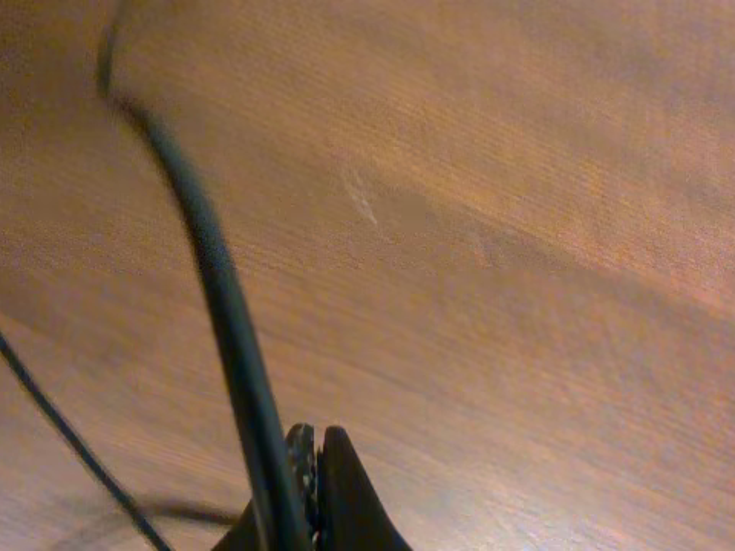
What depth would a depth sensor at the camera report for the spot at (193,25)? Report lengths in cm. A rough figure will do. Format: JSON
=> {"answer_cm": 20}
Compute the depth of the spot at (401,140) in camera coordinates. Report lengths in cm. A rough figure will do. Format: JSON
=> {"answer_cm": 21}
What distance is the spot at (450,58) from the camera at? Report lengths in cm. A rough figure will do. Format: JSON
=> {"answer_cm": 22}
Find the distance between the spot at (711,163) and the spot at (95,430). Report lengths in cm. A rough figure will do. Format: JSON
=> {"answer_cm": 28}
